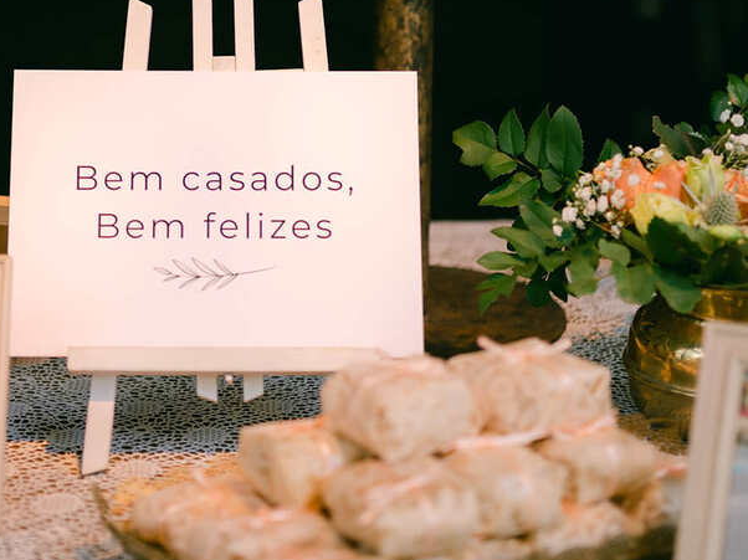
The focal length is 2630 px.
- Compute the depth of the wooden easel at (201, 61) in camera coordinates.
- about 191.2 cm
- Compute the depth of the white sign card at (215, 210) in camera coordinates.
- about 187.8 cm
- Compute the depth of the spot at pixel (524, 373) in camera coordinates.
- about 170.2 cm
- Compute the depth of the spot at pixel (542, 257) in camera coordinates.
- about 189.3 cm
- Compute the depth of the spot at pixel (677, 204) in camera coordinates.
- about 184.8 cm
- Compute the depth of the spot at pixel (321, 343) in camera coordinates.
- about 186.3 cm
